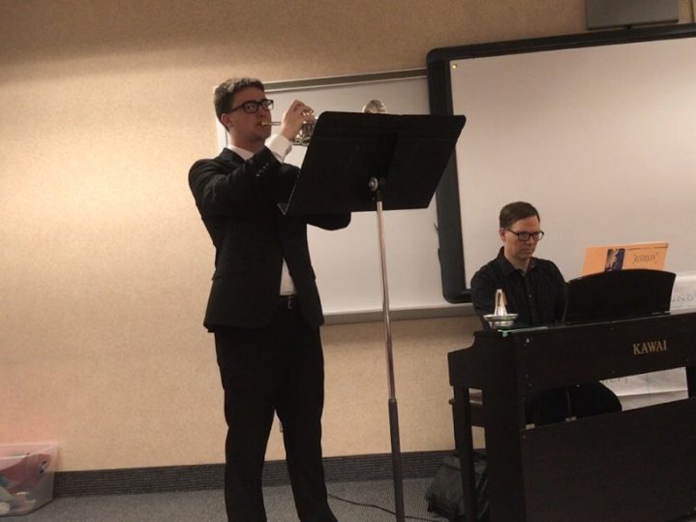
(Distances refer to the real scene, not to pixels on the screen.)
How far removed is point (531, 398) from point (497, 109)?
154cm

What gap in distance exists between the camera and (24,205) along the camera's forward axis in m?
3.75

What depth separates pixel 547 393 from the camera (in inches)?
107

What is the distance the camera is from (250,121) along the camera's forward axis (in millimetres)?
2179

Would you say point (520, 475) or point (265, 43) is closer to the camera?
point (520, 475)

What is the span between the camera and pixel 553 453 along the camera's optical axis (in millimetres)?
2291

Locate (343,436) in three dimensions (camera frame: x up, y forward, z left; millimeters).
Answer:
(-879, 3629, 24)

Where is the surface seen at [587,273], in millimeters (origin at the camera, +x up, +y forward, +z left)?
(-52, 2983, -983)

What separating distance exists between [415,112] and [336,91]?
0.41 m

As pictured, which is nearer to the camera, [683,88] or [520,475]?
[520,475]

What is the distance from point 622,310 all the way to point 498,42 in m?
1.67

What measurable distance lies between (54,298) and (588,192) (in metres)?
2.74

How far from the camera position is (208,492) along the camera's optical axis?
140 inches

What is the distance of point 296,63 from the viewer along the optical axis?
3.68 metres

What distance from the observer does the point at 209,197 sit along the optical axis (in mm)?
2026

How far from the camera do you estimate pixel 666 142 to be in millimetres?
3539

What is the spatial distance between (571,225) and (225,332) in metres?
2.10

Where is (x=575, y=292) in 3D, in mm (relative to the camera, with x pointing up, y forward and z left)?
(-106, 2411, -756)

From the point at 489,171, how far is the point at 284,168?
1791mm

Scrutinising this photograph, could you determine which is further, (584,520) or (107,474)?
(107,474)

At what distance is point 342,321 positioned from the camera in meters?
3.59
